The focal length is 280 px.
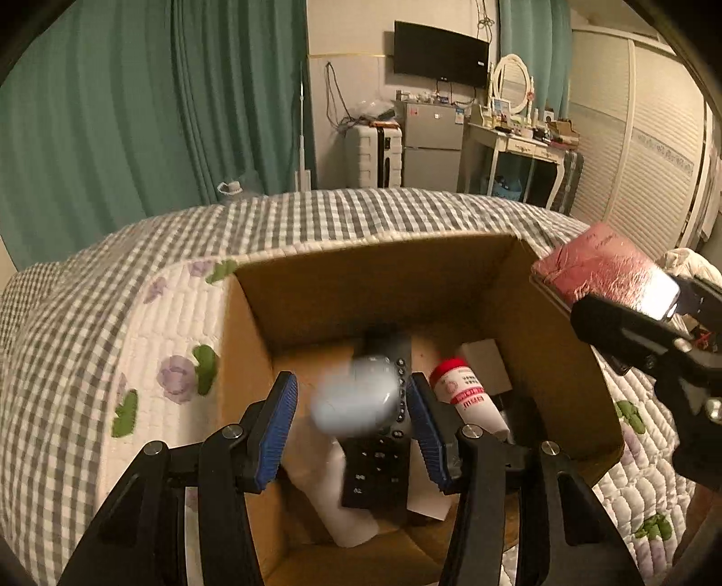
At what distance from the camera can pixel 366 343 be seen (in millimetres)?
243

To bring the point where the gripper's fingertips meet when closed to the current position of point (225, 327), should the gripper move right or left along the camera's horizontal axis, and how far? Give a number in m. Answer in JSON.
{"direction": "left", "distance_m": 0.067}

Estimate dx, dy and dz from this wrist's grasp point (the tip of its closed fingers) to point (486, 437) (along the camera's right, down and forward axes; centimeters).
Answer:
(4.3, 0.5, -5.8)

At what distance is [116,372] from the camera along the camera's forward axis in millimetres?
187

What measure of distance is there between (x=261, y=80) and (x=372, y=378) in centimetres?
207.6

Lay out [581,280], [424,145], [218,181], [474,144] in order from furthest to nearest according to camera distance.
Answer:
[218,181]
[474,144]
[424,145]
[581,280]

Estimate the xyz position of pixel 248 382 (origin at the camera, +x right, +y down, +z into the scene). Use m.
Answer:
(-0.064, 0.046, 0.162)

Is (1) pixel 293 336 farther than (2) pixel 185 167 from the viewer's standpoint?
No

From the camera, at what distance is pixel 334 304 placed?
211 mm

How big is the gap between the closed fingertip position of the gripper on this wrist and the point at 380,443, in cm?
6.9

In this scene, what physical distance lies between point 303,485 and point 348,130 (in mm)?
1809

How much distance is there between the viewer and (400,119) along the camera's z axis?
4.413ft

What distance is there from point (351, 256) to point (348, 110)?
1.901 metres

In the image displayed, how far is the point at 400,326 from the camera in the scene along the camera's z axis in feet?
0.839

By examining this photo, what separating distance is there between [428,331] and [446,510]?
16.2 cm

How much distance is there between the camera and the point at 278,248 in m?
0.331

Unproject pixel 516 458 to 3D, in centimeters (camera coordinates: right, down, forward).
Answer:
(5.2, 4.7, 6.6)

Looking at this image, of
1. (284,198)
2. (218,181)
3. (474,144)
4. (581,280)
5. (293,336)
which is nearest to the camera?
(581,280)

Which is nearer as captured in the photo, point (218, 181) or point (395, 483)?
point (395, 483)

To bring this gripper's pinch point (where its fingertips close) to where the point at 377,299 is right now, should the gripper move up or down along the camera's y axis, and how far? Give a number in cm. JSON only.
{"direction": "up", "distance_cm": 4.2}

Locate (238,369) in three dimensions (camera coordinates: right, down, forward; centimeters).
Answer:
(-6.4, 3.5, 14.7)

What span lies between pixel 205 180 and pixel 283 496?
2.141m

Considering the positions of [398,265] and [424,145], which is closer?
[398,265]

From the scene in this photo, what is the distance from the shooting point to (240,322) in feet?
0.542

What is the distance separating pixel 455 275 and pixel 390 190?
11.18 inches

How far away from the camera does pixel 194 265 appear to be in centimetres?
30.3

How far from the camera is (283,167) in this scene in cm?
181.1
